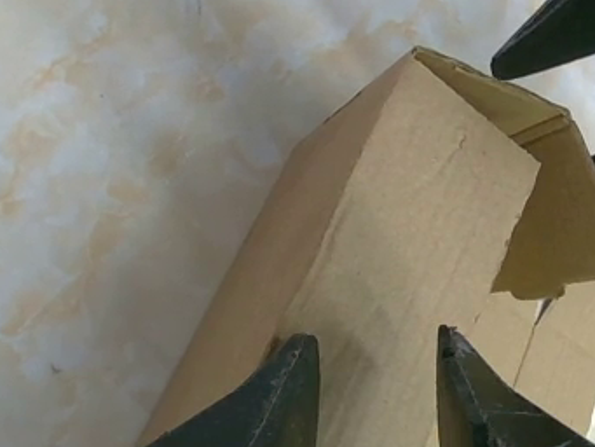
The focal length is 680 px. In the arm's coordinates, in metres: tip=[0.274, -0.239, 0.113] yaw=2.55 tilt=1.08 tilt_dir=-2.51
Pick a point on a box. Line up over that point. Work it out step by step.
Box: pixel (444, 203)
Spot straight below the gripper: (353, 348)
Gap right in the picture ≈ 0.025 m
Gap up in the picture ≈ 0.036 m
Picture right, in the arm's axes = (cos(yaw), sin(yaw)) = (cos(2.55), sin(2.55)) = (-0.830, 0.558)
Picture up, in the arm's axes = (-sin(yaw), cos(yaw)) = (-0.558, -0.830)
Move = gap right × picture right + gap up × picture up = 0.025 × (-0.830, 0.558) + 0.036 × (-0.558, -0.830) = (-0.041, -0.016) m
Goal = tip + move = (0.274, -0.239) + (-0.041, -0.016) = (0.233, -0.255) m
Length of the move = √((-0.041)² + (-0.016)²) = 0.044 m
Lined up before the move (within 0.02 m)? 0.044 ≥ 0.02, so no
